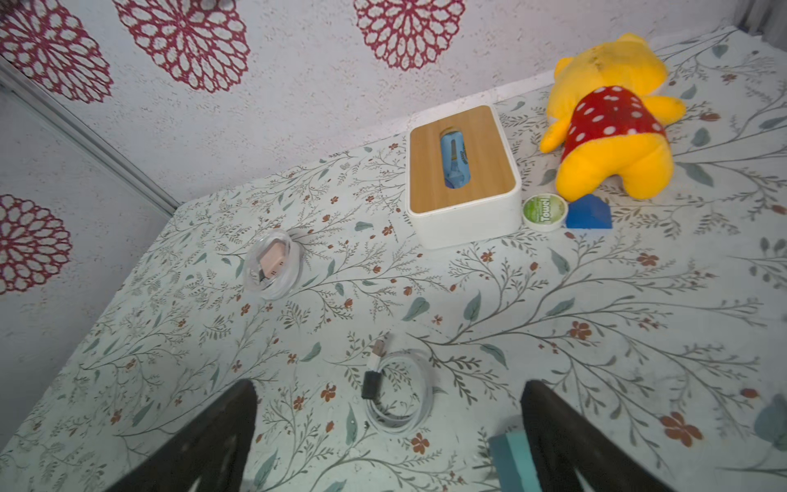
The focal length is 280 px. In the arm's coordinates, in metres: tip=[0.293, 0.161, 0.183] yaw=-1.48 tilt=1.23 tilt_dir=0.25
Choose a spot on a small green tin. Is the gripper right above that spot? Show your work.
Small green tin: at (544, 212)
Going straight down, the gripper lands at: (477, 459)
Offset right in the image ~ 0.116 m
Offset up in the image ~ 0.203 m
Image right, in the arm's axes = (cos(yaw), sin(yaw)) = (cos(-1.48), sin(-1.48)) = (0.091, -0.996)
Image up, in the arm's axes = (-sin(yaw), cos(yaw)) = (0.996, 0.091)
Move = offset right * image right + offset up * image up = 0.116 * (0.091, -0.996) + 0.203 * (0.996, 0.091) = (0.213, -0.097) m
New position = tip + move = (0.293, 0.161) + (0.213, -0.097) = (0.506, 0.064) m
Distance to move = sqrt(0.213**2 + (-0.097)**2) = 0.234 m
Lined up (within 0.02 m)? 0.234 >= 0.02, so no
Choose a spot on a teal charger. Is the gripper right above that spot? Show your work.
Teal charger: at (511, 460)
Going straight down, the gripper lands at: (477, 459)
Offset right in the image ~ 0.026 m
Offset up in the image ~ -0.003 m
Image right, in the arm's axes = (cos(yaw), sin(yaw)) = (cos(-1.48), sin(-1.48)) = (0.091, -0.996)
Image up, in the arm's axes = (-sin(yaw), cos(yaw)) = (0.996, 0.091)
Move = offset right * image right + offset up * image up = 0.026 * (0.091, -0.996) + (-0.003) * (0.996, 0.091) = (-0.001, -0.026) m
New position = tip + move = (0.293, 0.161) + (-0.001, -0.026) = (0.292, 0.135) m
Distance to move = sqrt((-0.001)**2 + (-0.026)**2) = 0.026 m
Lined up (within 0.02 m)? 0.026 >= 0.02, so no
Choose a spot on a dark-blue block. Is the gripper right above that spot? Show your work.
Dark-blue block: at (587, 213)
Going straight down, the gripper lands at: (477, 459)
Offset right in the image ~ 0.152 m
Offset up in the image ~ 0.188 m
Image right, in the arm's axes = (cos(yaw), sin(yaw)) = (cos(-1.48), sin(-1.48)) = (0.091, -0.996)
Image up, in the arm's axes = (-sin(yaw), cos(yaw)) = (0.996, 0.091)
Move = offset right * image right + offset up * image up = 0.152 * (0.091, -0.996) + 0.188 * (0.996, 0.091) = (0.201, -0.134) m
New position = tip + move = (0.293, 0.161) + (0.201, -0.134) = (0.494, 0.027) m
Distance to move = sqrt(0.201**2 + (-0.134)**2) = 0.242 m
Lined up (within 0.02 m)? 0.242 >= 0.02, so no
